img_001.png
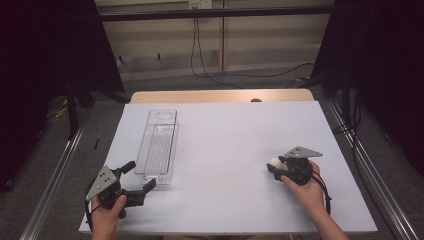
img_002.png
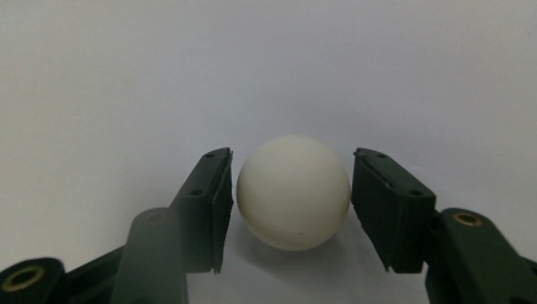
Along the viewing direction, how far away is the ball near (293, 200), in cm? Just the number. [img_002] 7.6
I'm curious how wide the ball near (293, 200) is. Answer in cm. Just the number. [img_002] 3.4
